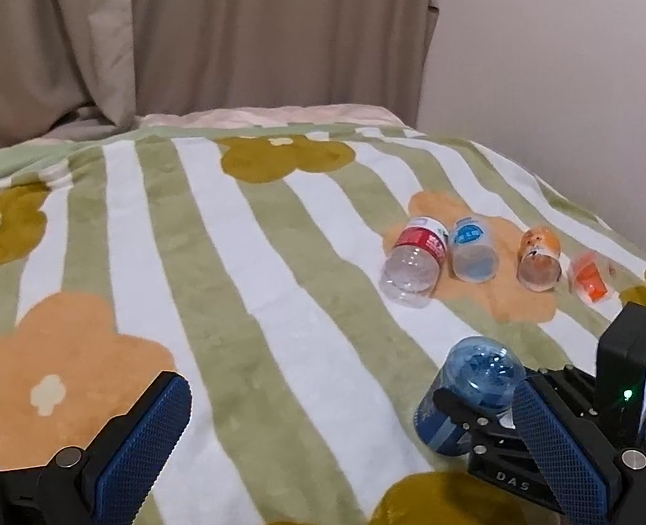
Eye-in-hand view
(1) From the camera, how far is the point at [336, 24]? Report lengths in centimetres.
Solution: About 103.5cm from the camera.
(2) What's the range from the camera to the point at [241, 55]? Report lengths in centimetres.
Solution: I'd say 97.2cm.
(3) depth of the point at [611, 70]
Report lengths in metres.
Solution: Approximately 0.611m.
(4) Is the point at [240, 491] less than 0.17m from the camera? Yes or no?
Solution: no
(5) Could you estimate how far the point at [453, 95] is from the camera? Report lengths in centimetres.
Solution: The point at [453, 95] sits about 106.9cm away.
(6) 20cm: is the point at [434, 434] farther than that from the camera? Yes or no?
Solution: yes
